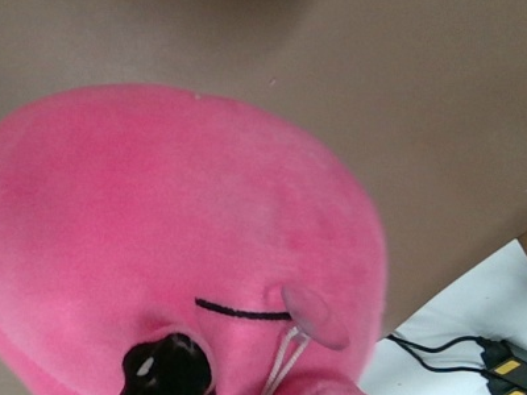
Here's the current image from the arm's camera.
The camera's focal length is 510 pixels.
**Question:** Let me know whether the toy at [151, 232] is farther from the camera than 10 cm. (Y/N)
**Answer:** Y

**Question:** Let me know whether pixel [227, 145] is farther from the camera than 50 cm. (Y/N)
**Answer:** N

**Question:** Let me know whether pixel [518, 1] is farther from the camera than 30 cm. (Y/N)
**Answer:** Y

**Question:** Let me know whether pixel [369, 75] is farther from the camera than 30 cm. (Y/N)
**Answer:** Y

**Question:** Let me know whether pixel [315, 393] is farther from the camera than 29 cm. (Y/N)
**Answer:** N

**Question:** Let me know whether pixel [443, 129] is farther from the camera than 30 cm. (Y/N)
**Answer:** Y

